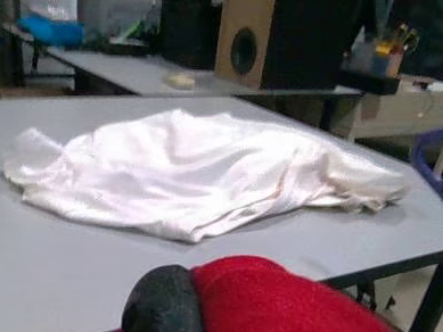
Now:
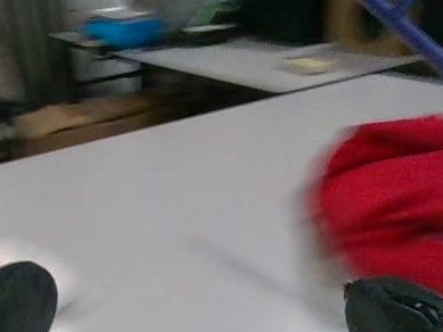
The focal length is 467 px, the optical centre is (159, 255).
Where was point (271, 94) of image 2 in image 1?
[136, 95]
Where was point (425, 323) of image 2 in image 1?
on the gripper
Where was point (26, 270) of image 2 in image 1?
on the gripper
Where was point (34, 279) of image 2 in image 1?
on the gripper
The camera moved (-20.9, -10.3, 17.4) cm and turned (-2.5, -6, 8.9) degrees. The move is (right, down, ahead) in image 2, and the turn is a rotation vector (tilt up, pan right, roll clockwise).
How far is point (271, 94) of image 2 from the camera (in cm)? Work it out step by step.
Match in image 1: (136, 95)
Lens distortion: small
Without the rotation = (136, 95) rotated by (2.5, 6, -8.9) degrees = (158, 74)
Disparity in x = 158 - 271 = -113 px
Pixels from centre = 158 - 159 = -1 px
Depth = (focal length × move right - pixels from centre × move ahead) / disparity = (467 × (-20.9) - (-1) × 17.4) / (-113) = (-9760.3 - (-17.4)) / (-113) = -9742.9 / (-113) = 86.2 cm
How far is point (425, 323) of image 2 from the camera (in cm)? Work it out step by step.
Match in image 1: it moves with the camera, so can't triangulate
Depth ≈ 7.4 cm
